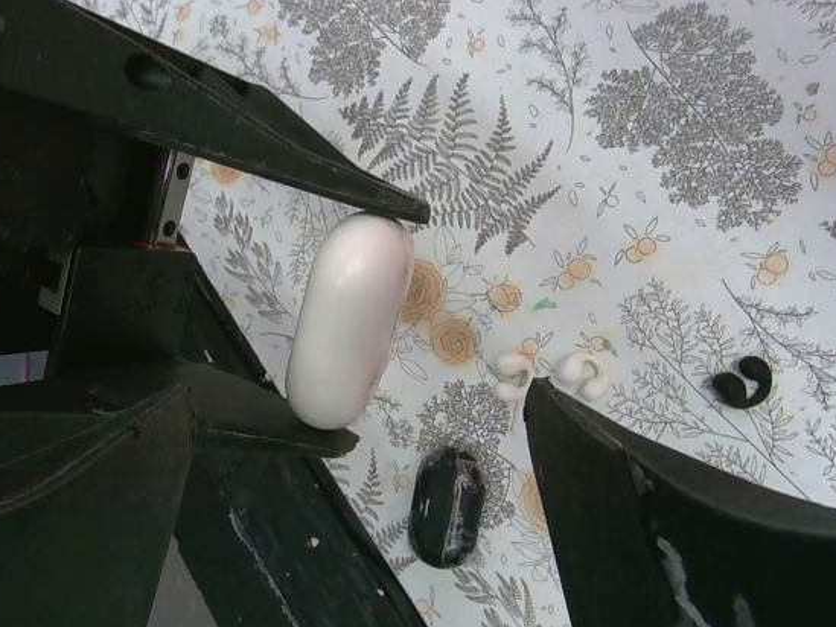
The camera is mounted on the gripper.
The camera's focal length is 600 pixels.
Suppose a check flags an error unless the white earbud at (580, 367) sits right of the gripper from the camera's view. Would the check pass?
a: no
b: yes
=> b
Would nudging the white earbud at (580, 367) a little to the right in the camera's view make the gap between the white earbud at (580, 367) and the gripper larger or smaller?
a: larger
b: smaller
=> a
